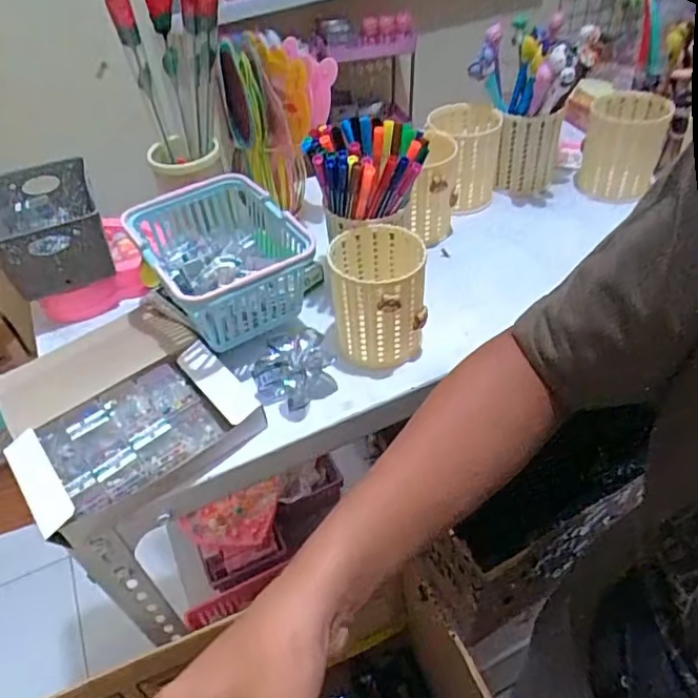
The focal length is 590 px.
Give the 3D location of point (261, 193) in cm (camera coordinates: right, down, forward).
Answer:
(-8.3, -14.7, 56.0)

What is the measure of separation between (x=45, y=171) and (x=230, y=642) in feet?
1.709

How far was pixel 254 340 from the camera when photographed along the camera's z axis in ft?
1.796

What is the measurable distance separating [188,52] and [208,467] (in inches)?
17.43

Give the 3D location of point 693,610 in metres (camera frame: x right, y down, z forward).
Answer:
(0.241, 0.183, 0.414)

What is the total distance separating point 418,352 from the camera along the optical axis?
550mm

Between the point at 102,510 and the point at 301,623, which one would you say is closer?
the point at 301,623

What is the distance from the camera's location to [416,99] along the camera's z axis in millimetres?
2140

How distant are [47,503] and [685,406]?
1.455 feet

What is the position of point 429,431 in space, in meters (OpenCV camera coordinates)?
(0.054, 0.055, 0.396)

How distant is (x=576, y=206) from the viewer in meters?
0.702

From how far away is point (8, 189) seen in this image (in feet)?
2.018

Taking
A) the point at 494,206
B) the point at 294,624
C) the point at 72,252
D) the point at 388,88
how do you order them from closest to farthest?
the point at 294,624 < the point at 72,252 < the point at 494,206 < the point at 388,88

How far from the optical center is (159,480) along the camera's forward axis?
451 millimetres

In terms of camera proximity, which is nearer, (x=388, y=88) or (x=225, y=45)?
(x=225, y=45)

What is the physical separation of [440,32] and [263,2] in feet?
2.075

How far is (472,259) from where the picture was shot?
0.654m

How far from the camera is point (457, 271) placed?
2.098ft

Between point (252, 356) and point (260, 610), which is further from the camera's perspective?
point (252, 356)

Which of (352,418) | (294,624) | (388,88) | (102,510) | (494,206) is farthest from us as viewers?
(388,88)

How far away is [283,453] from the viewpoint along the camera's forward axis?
0.493 m

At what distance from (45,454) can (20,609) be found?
4.673ft

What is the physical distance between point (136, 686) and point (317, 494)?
42.2 cm
